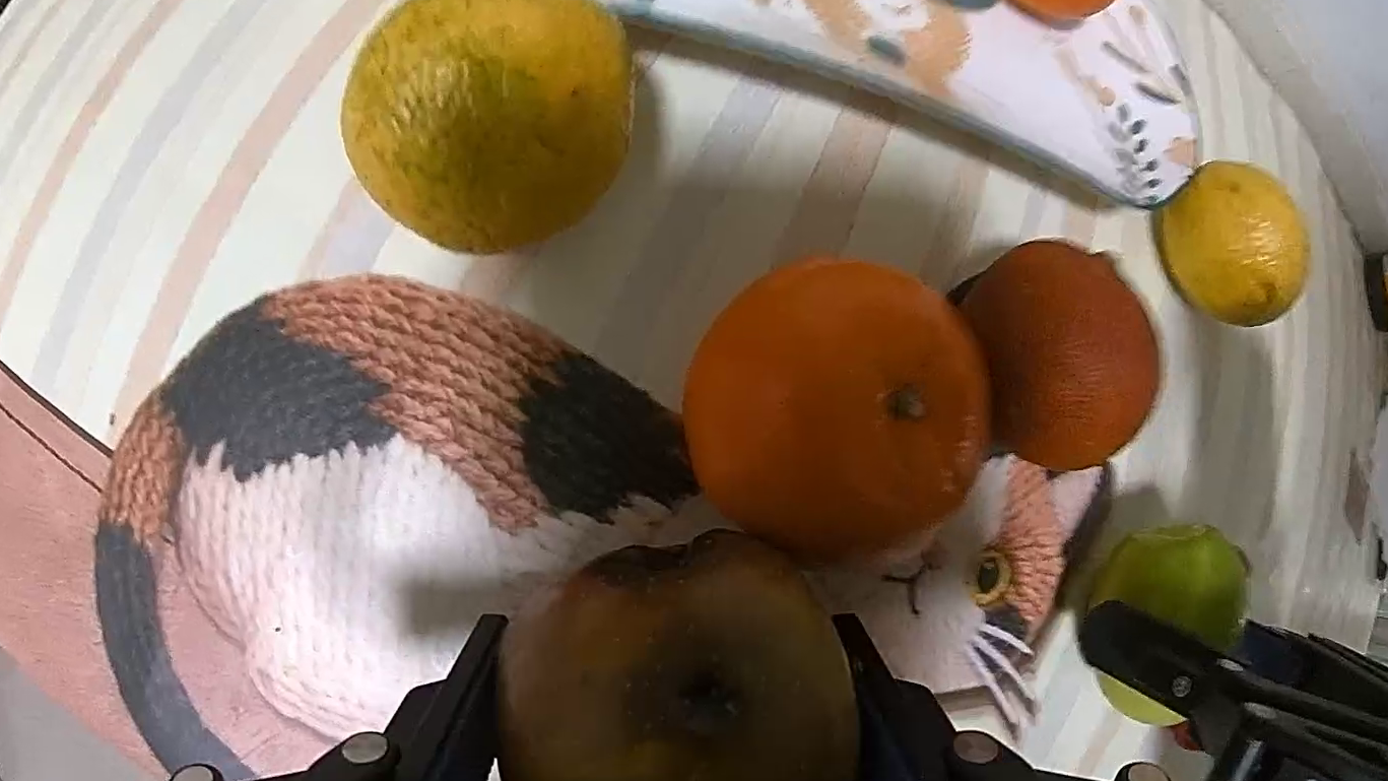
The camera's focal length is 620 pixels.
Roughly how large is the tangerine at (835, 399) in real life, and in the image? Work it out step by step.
Real size ~ 5.5 cm
Opposite edges: (835, 260), (835, 559)
Size in pixels = 559 - 260 = 299 px
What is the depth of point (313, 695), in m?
0.128
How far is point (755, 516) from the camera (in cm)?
11.0
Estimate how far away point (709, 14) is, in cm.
12.9
